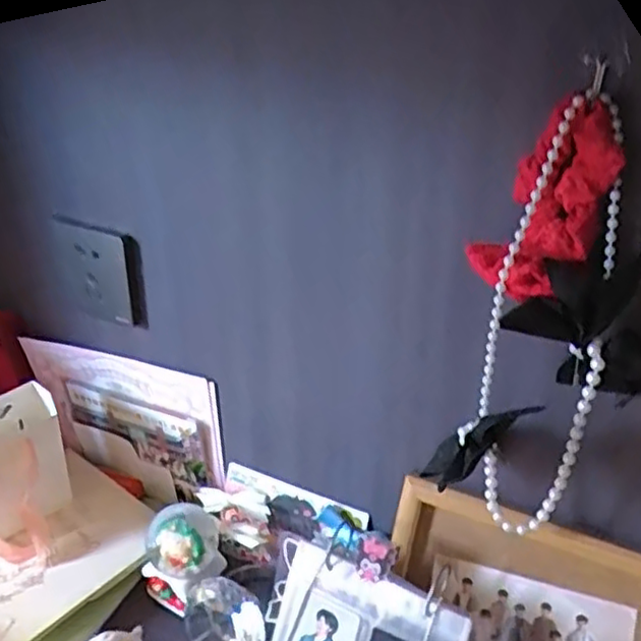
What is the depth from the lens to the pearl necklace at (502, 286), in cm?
42.6
